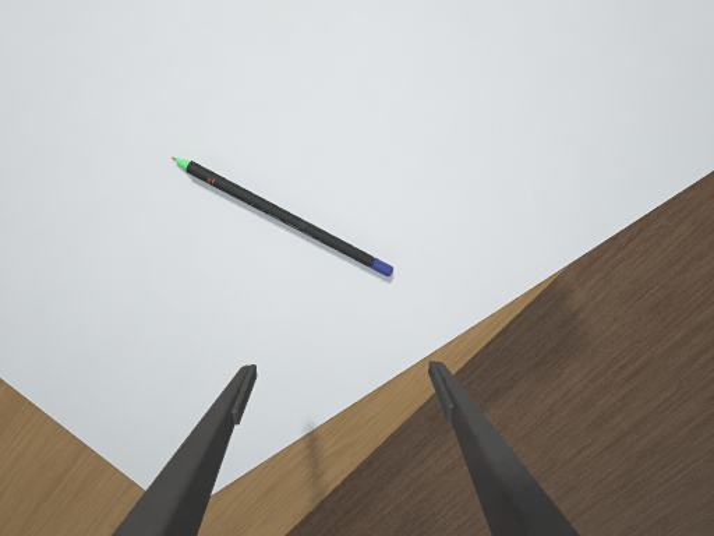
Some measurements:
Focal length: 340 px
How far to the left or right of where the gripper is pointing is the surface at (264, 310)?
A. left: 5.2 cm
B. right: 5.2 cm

A. left: 5.2 cm

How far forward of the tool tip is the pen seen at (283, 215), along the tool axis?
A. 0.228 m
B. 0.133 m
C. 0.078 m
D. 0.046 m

C. 0.078 m

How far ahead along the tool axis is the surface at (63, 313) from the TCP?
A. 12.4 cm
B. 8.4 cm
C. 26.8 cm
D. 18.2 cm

B. 8.4 cm

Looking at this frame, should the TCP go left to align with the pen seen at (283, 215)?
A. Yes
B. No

A. Yes

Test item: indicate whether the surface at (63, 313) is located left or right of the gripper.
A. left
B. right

A. left

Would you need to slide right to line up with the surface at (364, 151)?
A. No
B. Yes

B. Yes

